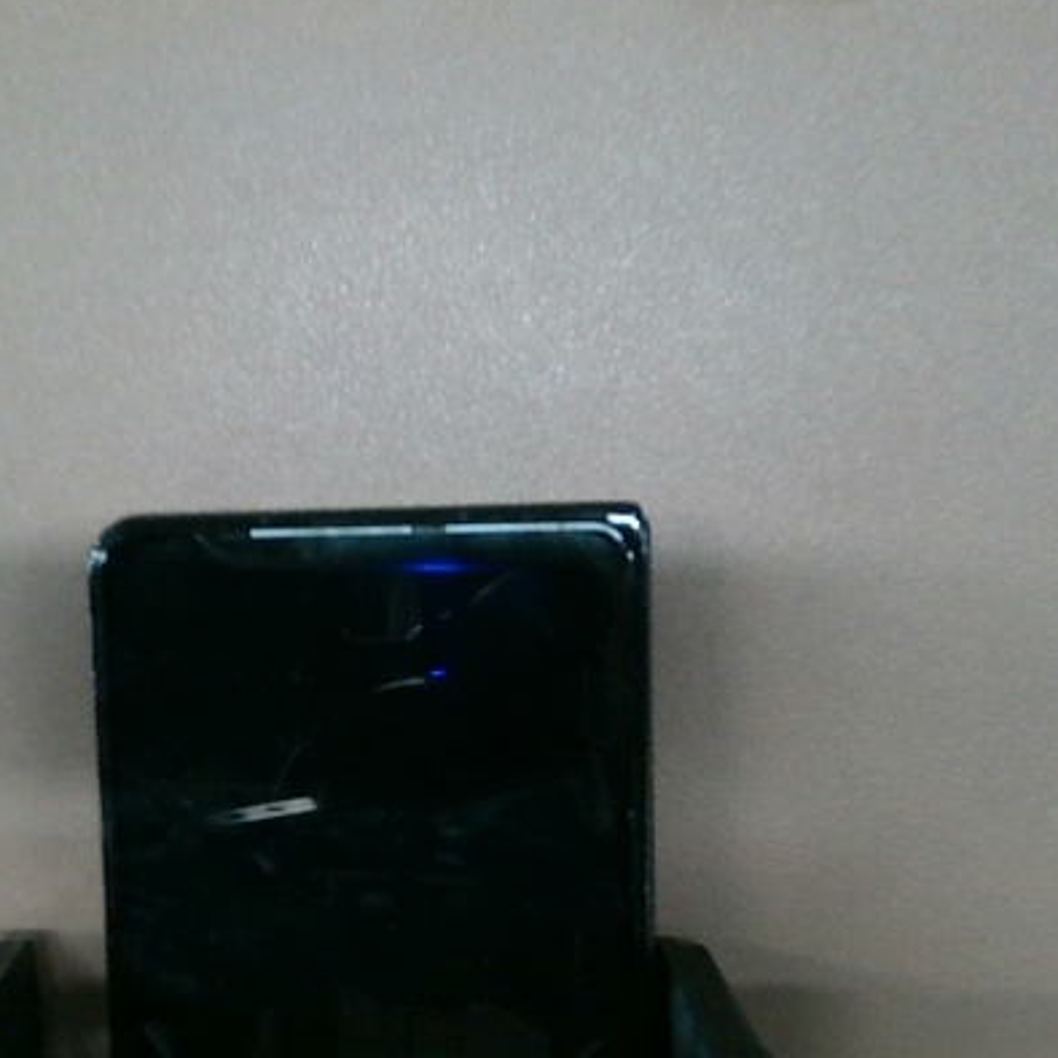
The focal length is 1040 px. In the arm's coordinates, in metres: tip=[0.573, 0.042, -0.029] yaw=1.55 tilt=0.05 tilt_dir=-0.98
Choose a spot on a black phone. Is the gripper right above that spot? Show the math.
Black phone: at (377, 712)
Spot straight below the gripper: (345, 969)
Error right in the picture ≈ 0.009 m
Error up in the picture ≈ 0.051 m
Picture right, in the arm's axes = (cos(yaw), sin(yaw)) = (cos(1.55), sin(1.55)) = (0.021, 1.000)
Picture up, in the arm's axes = (-sin(yaw), cos(yaw)) = (-1.000, 0.021)
Move = error right · picture right + error up · picture up = 0.009 · (0.021, 1.000) + 0.051 · (-1.000, 0.021) = (-0.051, 0.010) m
Target = tip + move = (0.573, 0.042) + (-0.051, 0.010) = (0.522, 0.052) m
Distance to move = √((-0.051)² + 0.010²) = 0.052 m
Lined up (within 0.02 m)? 0.052 ≥ 0.02, so no
